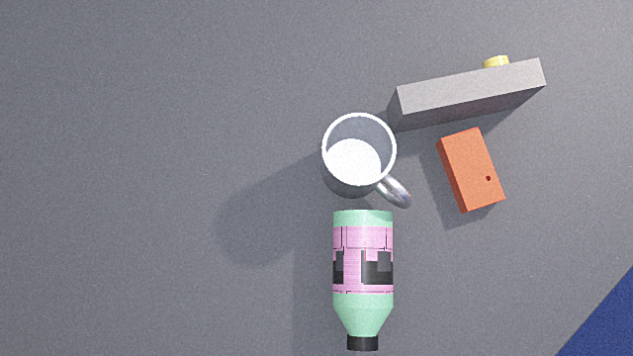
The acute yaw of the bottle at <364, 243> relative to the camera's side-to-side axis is 89 degrees.
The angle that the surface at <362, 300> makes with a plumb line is 85 degrees.
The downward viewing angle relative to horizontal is 81 degrees.
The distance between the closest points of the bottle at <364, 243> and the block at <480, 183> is 73 millimeters.
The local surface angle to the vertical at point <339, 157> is 90 degrees.
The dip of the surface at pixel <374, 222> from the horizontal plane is 17 degrees.
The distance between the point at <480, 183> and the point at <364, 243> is 138 millimeters.
